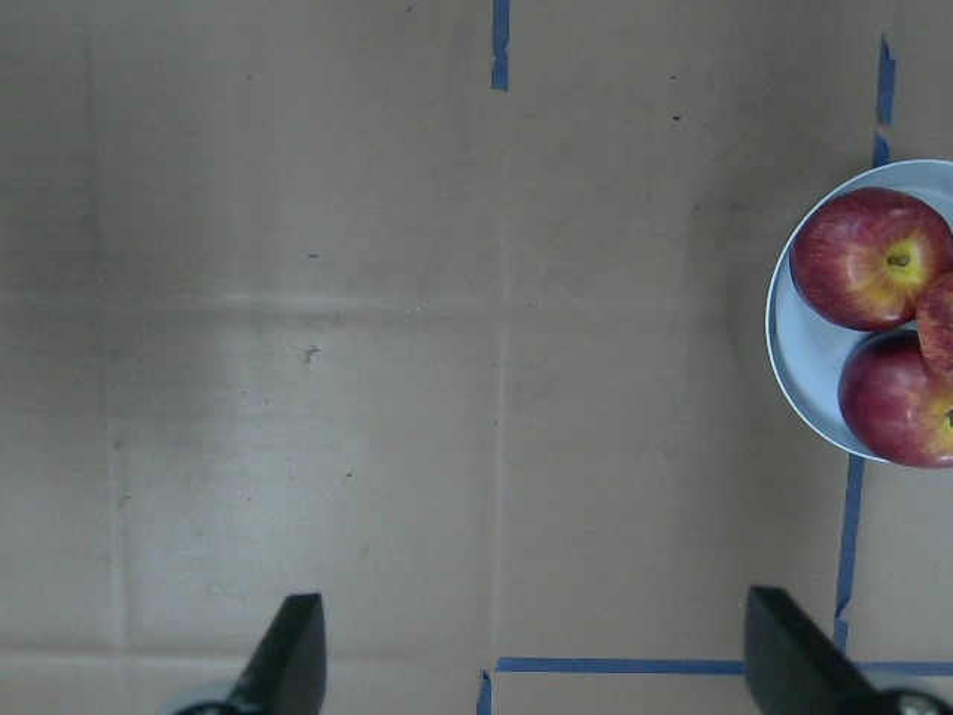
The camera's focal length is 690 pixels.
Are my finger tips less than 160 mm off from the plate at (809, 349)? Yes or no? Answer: No
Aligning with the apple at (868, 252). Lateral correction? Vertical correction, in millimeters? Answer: Right 189 mm, up 92 mm
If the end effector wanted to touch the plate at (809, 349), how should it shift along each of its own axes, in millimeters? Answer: Right 191 mm, up 36 mm, forward 276 mm
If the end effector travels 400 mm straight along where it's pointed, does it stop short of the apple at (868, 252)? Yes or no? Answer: No
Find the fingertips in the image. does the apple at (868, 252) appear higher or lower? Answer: Higher
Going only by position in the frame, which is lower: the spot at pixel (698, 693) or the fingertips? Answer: The spot at pixel (698, 693)
